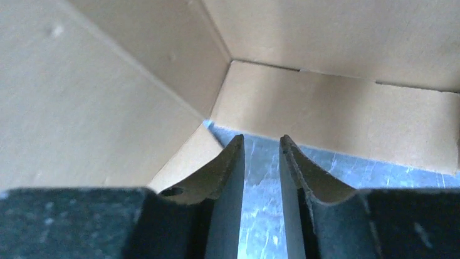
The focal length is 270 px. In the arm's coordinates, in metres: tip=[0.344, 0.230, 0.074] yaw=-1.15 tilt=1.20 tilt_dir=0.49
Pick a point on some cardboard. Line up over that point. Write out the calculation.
Cardboard: pixel (360, 118)
Going straight down, the gripper lands at: (276, 156)
Gap right in the image ≈ 0.065 m
Gap up in the image ≈ 0.028 m
Image right, in the arm's axes = (cos(yaw), sin(yaw)) = (cos(-1.15), sin(-1.15)) = (0.408, -0.913)
Image up, in the arm's axes = (-sin(yaw), cos(yaw)) = (0.913, 0.408)
Move = gap right × image right + gap up × image up = 0.065 × (0.408, -0.913) + 0.028 × (0.913, 0.408) = (0.052, -0.048) m
Target = tip + move = (0.344, 0.230) + (0.052, -0.048) = (0.396, 0.182) m
Distance to move = √(0.052² + (-0.048)²) = 0.071 m
Already lined up (within 0.02 m)? 0.071 ≥ 0.02, so no
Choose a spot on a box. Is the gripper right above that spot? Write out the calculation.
Box: pixel (176, 25)
Going straight down, the gripper lands at: (276, 156)
Gap right in the image ≈ -0.046 m
Gap up in the image ≈ 0.064 m
Image right, in the arm's axes = (cos(yaw), sin(yaw)) = (cos(-1.15), sin(-1.15)) = (0.408, -0.913)
Image up, in the arm's axes = (-sin(yaw), cos(yaw)) = (0.913, 0.408)
Move = gap right × image right + gap up × image up = -0.046 × (0.408, -0.913) + 0.064 × (0.913, 0.408) = (0.040, 0.068) m
Target = tip + move = (0.344, 0.230) + (0.040, 0.068) = (0.384, 0.298) m
Distance to move = √(0.040² + 0.068²) = 0.079 m
Lined up (within 0.02 m)? 0.079 ≥ 0.02, so no
